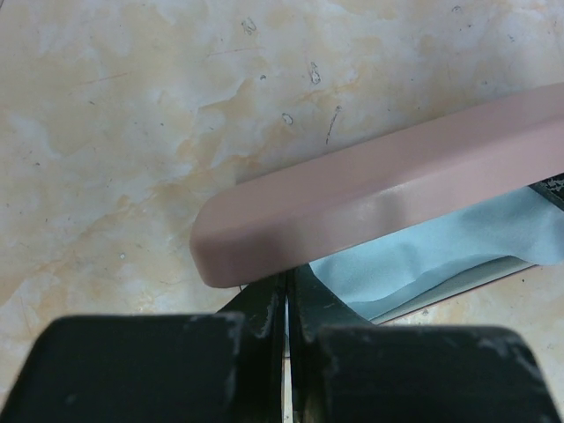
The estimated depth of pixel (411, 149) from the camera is 11 centimetres.
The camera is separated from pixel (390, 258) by 16 centimetres.
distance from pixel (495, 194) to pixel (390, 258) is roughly 8 centimetres
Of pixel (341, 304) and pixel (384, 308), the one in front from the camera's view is pixel (341, 304).
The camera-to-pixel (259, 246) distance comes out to 9 centimetres.
